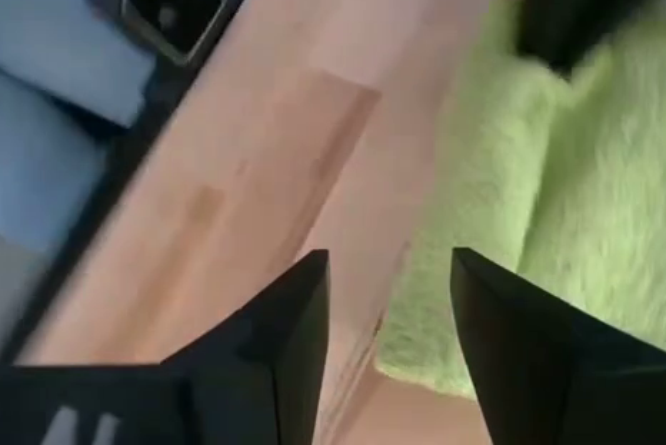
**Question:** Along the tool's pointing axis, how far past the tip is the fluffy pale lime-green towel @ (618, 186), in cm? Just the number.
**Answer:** 5.1

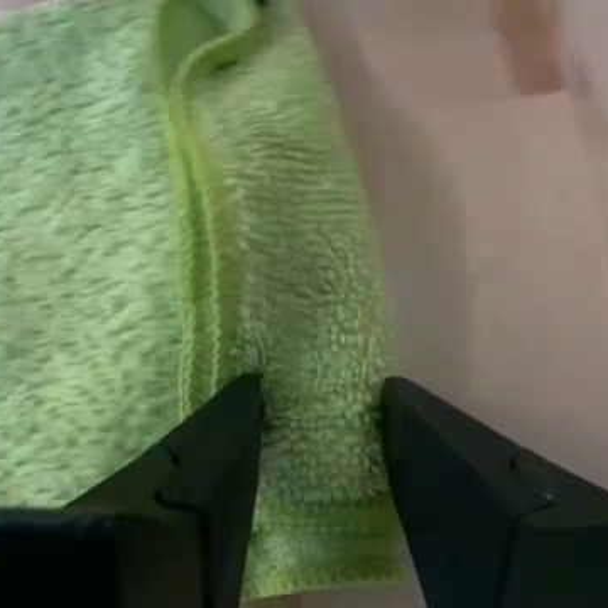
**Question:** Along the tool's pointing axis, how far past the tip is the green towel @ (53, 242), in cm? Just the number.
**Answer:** 2.9

